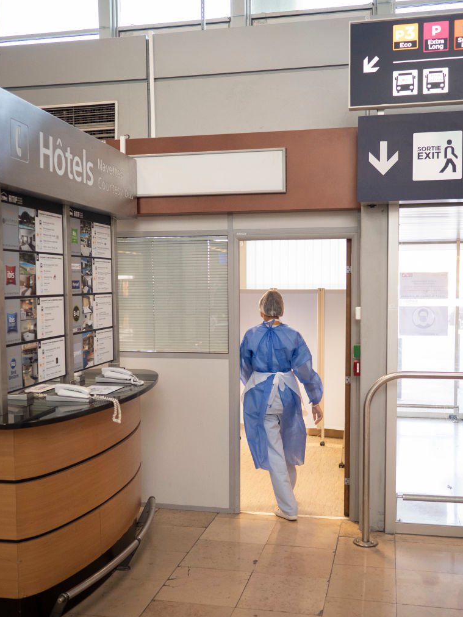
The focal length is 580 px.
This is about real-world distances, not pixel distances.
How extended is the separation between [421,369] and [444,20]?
213 cm

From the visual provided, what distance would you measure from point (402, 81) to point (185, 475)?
118 inches

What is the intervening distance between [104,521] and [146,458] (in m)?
1.19

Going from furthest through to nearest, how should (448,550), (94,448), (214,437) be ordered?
(214,437) > (448,550) > (94,448)

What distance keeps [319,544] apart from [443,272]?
190cm

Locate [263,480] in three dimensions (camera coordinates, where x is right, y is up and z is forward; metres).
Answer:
(0.27, -1.46, 4.88)

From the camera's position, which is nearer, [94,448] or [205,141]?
[94,448]

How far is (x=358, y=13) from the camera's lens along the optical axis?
15.0 ft

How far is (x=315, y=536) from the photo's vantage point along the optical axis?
3720mm

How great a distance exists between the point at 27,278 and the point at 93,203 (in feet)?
2.26

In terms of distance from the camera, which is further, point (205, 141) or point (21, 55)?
point (21, 55)

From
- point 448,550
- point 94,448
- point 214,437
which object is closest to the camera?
point 94,448

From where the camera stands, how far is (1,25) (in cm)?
525

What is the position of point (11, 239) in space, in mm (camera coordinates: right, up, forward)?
(-1051, 329, 2758)

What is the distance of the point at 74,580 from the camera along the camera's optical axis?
2792 mm

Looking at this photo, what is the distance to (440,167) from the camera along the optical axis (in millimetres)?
3454

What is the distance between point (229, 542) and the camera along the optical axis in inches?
143

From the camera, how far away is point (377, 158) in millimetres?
3540

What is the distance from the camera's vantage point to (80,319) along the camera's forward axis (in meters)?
3.43

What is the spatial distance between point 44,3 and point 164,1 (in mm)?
1110

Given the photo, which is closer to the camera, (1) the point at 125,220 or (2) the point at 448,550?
(2) the point at 448,550

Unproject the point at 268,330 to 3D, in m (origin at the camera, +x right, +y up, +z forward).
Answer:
(0.28, -0.17, 4.28)

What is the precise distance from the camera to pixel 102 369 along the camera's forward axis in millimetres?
3477
